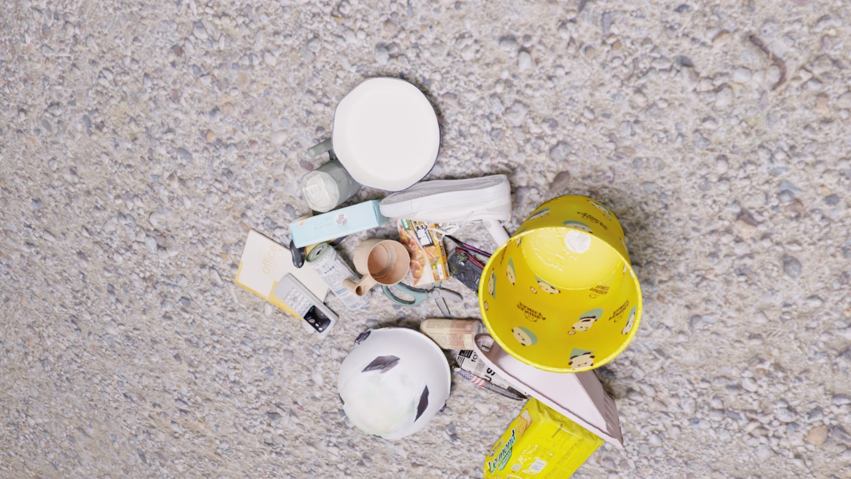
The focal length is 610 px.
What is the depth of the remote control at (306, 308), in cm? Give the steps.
Edge pixels: (279, 280), (332, 328)
True span parallel to the image plane ≈ 15.1 cm
Apparent span = √((332 − 279)² + (328 − 280)²) = 72 px
Depth = focal length × true span ÷ apparent span = 610 × 15.1 ÷ 72 = 127.9 cm
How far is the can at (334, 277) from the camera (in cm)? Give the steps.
Edge pixels: (313, 247), (365, 306)
True span parallel to the image plane ≈ 15.6 cm
Apparent span = √((365 − 313)² + (306 − 247)²) = 79 px
Depth = focal length × true span ÷ apparent span = 610 × 15.6 ÷ 79 = 120.5 cm
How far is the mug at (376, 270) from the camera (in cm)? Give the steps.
Edge pixels: (343, 286), (407, 250)
True span parallel to the image plane ≈ 13.7 cm
Apparent span = √((407 − 343)² + (286 − 250)²) = 73 px
Depth = focal length × true span ÷ apparent span = 610 × 13.7 ÷ 73 = 114.5 cm
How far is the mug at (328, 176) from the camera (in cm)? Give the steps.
Edge pixels: (307, 150), (341, 203)
True span parallel to the image plane ≈ 11.9 cm
Apparent span = √((341 − 307)² + (203 − 150)²) = 63 px
Depth = focal length × true span ÷ apparent span = 610 × 11.9 ÷ 63 = 115.2 cm
